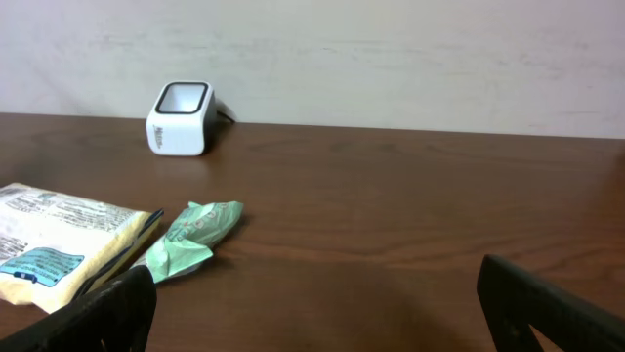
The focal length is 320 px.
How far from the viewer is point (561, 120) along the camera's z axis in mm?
553

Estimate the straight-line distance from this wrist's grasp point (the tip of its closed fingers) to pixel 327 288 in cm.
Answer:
20.4

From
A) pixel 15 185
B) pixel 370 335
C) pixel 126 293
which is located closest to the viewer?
pixel 126 293

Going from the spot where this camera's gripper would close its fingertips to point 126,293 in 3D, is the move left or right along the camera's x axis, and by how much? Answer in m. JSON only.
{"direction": "left", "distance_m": 0.046}

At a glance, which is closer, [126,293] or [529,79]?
[126,293]

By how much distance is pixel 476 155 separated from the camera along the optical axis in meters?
0.506

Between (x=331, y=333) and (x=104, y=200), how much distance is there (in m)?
0.320

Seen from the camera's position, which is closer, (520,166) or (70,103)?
(520,166)

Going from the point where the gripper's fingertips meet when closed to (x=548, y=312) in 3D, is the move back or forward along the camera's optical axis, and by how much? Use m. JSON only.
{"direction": "back", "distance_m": 0.028}

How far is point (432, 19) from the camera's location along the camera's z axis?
489mm

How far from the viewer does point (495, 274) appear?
8.5 centimetres

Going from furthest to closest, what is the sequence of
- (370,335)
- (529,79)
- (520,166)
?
1. (529,79)
2. (520,166)
3. (370,335)

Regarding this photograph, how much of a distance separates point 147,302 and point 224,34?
0.523 metres

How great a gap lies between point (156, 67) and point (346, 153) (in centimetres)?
37.1

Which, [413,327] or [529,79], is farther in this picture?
[529,79]

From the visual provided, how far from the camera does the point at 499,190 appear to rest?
425mm

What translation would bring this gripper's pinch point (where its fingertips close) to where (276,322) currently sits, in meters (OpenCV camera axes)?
(-0.027, 0.085, 0.163)

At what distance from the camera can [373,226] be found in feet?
1.179

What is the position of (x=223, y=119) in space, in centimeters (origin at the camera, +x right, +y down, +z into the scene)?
(-16.5, -10.5, 60.5)

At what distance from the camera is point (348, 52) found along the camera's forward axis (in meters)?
0.524

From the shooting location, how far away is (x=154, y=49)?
21.54 inches

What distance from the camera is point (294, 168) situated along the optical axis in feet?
1.526

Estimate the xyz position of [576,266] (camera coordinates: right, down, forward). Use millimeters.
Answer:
(265, 91, 312)

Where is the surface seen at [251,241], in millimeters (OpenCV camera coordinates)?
(-62, 70, 337)

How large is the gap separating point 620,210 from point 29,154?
83.1 centimetres

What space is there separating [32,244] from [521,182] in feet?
1.876

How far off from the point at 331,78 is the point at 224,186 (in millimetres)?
268
